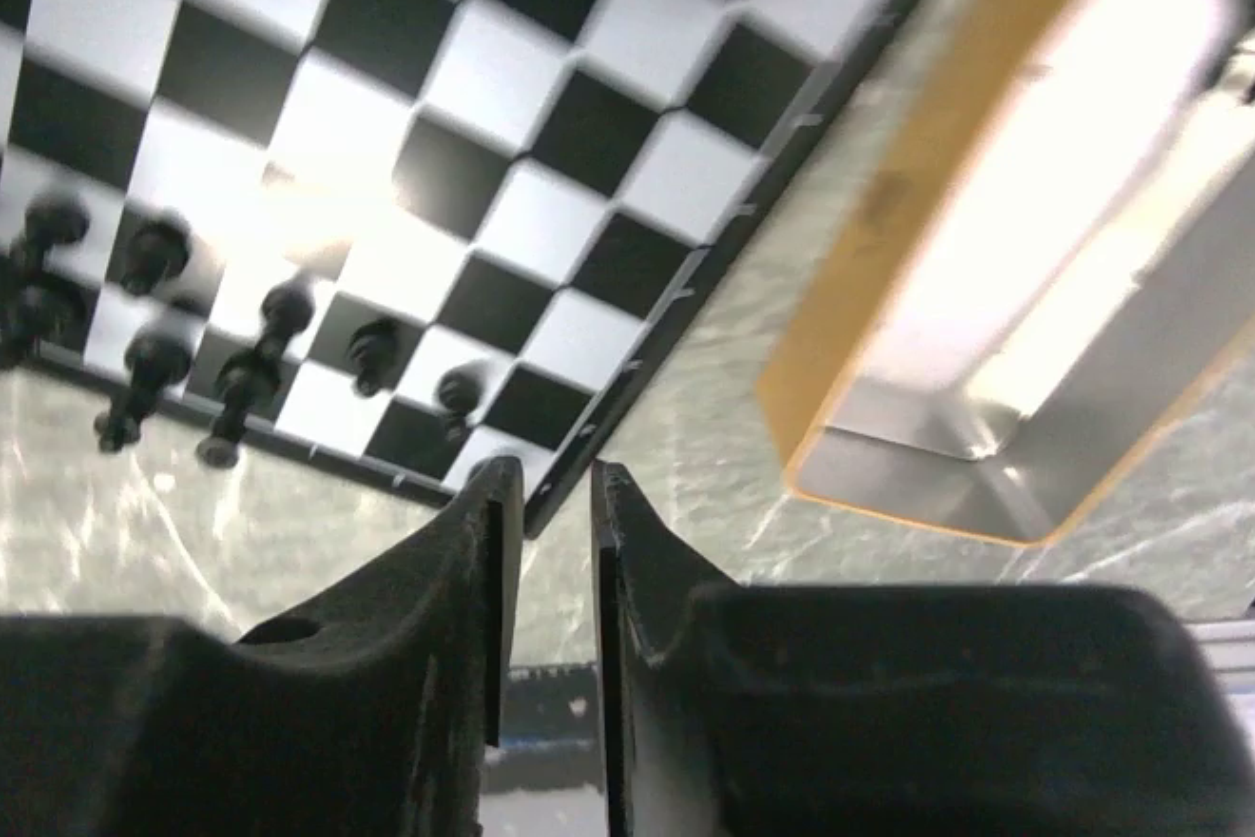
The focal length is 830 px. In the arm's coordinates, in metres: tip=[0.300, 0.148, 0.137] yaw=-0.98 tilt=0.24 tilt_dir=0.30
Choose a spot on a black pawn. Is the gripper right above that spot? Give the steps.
Black pawn: at (156, 352)
Where the gripper would land: (543, 195)
Gap right in the picture ≈ -0.124 m
Gap up in the picture ≈ -0.045 m
Picture right, in the arm's axes = (cos(yaw), sin(yaw)) = (cos(-0.98), sin(-0.98)) = (0.557, -0.830)
Picture up, in the arm's axes = (-sin(yaw), cos(yaw)) = (0.830, 0.557)
Move = gap right · picture right + gap up · picture up = -0.124 · (0.557, -0.830) + (-0.045) · (0.830, 0.557) = (-0.106, 0.078) m
Target = tip + move = (0.300, 0.148) + (-0.106, 0.078) = (0.194, 0.226) m
Distance to move = √((-0.106)² + 0.078²) = 0.132 m
Lined up (within 0.02 m)? 0.132 ≥ 0.02, so no
